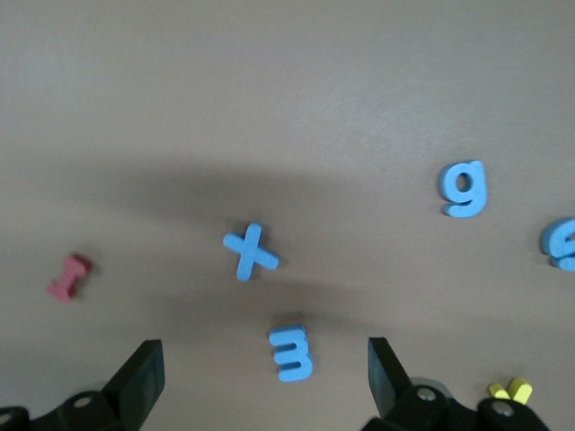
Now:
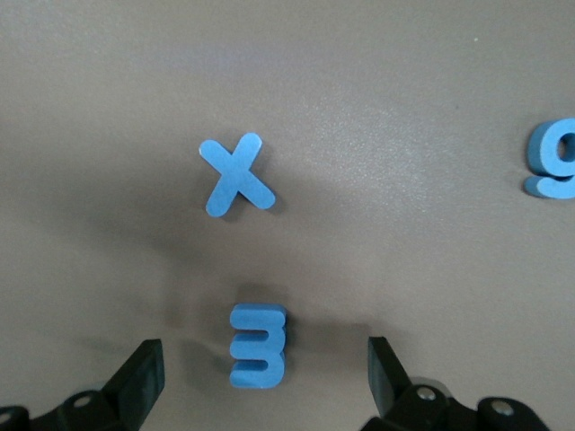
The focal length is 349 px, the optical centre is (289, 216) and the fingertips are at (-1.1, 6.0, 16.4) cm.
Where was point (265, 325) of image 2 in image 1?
[293, 339]
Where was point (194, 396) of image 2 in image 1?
[260, 392]
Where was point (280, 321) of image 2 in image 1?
[302, 335]
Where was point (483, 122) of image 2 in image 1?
[403, 174]
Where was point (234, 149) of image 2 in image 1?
[244, 236]
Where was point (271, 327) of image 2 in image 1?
[297, 340]
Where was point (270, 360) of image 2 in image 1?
[302, 361]
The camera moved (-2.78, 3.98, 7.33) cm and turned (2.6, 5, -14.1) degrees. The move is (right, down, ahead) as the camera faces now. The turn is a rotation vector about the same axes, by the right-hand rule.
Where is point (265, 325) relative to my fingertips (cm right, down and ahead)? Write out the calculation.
Same point in image 1: (293, 339)
Lens distortion: small
Without the rotation = (293, 339) rotated by (-2.6, -5, 14.1) degrees = (230, 351)
Shift in x = 230 - 265 = -35 px
Pixels from centre = 230 - 289 = -59 px
Depth = (focal length * move right - pixels from centre * move ahead) / shift = (349 * (-2.78) - (-59) * 7.33) / (-35) = (-970.22 - (-432.47)) / (-35) = -537.75 / (-35) = 15.4 cm
Right of the camera = (x - centre x) * depth / focal length = (265 - 289) * 15.4 / 349 = -1.1 cm
Down from the camera = (y - centre y) * depth / focal length = (325 - 216) * 15.4 / 349 = 4.8 cm
Offset = (right, down, depth) - fingertips = (-1.1, 4.8, 15.4) - (-1.1, 6.0, 16.4) = (0.0, -1.2, -1.0) cm
Between the fingers? maybe
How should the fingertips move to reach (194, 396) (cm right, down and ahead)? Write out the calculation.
Same point in image 1: (260, 392)
Lens distortion: small
Without the rotation = (260, 392) rotated by (-2.6, -5, 14.1) degrees = (182, 399)
Shift in x = 182 - 194 = -12 px
Pixels from centre = 182 - 289 = -107 px
Depth = (focal length * move right - pixels from centre * move ahead) / shift = (349 * (-2.78) - (-107) * 7.33) / (-12) = (-970.22 - (-784.31)) / (-12) = -185.91 / (-12) = 15.5 cm
Right of the camera = (x - centre x) * depth / focal length = (194 - 289) * 15.5 / 349 = -4.2 cm
Down from the camera = (y - centre y) * depth / focal length = (396 - 216) * 15.5 / 349 = 8.0 cm
Offset = (right, down, depth) - fingertips = (-4.2, 8.0, 15.5) - (-1.1, 6.0, 16.4) = (-3.1, 2.0, -0.9) cm
Between the fingers? no
